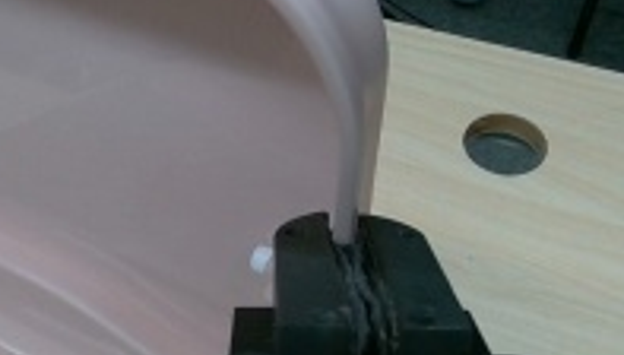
Say whether the spot at <495, 185> is located less than 0.89 m from the camera that shot this. True or false? true
Say whether the spot at <543, 7> is located less than 3 m from the camera that shot this. True or false? true
Say whether the spot at <546, 87> is located less than 0.3 m from the camera that shot this. True or false? false
